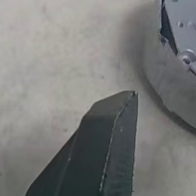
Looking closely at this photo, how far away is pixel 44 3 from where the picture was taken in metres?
0.192

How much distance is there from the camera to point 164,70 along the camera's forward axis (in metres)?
0.151

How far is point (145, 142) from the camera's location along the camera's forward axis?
0.156 m

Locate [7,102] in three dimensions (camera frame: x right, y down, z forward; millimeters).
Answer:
(-33, 2, 155)

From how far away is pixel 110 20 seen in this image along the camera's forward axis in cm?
19.4

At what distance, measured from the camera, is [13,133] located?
148 millimetres

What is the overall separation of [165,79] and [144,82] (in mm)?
24

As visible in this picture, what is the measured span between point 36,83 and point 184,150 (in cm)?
6.5

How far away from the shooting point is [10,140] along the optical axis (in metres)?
0.146

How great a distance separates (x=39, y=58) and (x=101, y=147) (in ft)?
0.339

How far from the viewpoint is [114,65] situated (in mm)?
177

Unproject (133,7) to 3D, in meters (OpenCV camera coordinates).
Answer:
(0.019, -0.048, 0.204)

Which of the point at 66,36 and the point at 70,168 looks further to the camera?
the point at 66,36

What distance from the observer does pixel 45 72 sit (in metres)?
0.167
